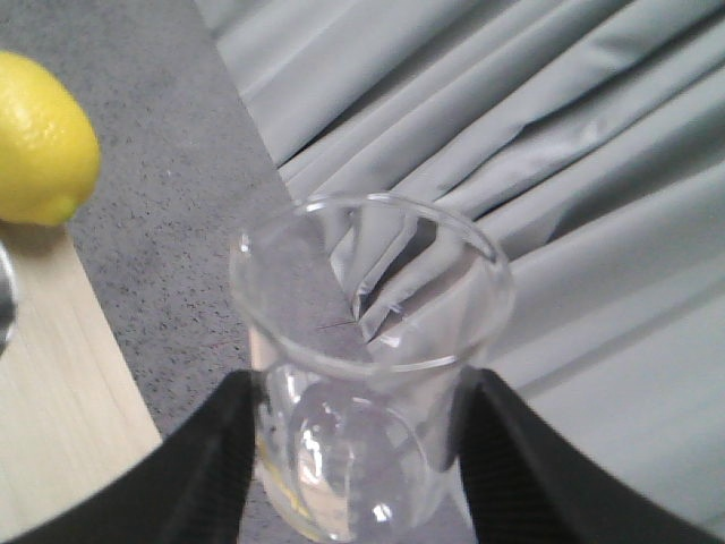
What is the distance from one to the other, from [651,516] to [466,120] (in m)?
0.529

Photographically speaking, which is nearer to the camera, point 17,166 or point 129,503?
point 129,503

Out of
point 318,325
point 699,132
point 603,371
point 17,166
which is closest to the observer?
point 318,325

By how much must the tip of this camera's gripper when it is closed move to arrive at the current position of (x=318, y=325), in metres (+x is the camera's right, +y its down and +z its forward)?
(-0.011, -0.017, 0.007)

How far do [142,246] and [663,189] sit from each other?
42.2cm

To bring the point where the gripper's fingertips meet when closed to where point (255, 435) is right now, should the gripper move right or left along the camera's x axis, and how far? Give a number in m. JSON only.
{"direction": "left", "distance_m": 0.022}

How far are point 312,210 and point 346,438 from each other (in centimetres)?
6.8

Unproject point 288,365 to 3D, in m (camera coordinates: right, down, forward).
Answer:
(-0.011, 0.015, 0.079)

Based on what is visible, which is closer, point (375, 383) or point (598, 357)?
point (375, 383)

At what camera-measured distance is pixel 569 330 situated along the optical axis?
53.7cm

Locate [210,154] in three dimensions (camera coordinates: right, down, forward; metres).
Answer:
(-0.150, -0.101, 0.532)

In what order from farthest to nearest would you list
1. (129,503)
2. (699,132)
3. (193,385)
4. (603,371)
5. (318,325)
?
(603,371) → (699,132) → (193,385) → (318,325) → (129,503)

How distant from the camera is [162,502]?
0.070m

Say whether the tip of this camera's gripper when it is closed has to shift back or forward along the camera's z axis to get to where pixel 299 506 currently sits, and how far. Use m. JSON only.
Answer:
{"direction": "back", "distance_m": 0.034}

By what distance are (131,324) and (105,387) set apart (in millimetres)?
67

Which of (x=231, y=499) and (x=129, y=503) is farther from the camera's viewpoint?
(x=231, y=499)

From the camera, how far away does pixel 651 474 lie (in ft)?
1.555

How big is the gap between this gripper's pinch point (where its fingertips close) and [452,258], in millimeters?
42

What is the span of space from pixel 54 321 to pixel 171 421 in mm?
89

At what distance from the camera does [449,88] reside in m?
0.545

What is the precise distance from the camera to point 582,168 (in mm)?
492

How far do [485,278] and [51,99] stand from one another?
208 millimetres

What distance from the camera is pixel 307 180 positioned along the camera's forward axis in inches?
24.65

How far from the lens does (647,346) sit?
0.523m

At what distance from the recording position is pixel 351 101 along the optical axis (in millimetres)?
624

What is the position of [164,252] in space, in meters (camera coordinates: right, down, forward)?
(-0.144, -0.006, 0.398)

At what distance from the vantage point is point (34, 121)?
0.241 m
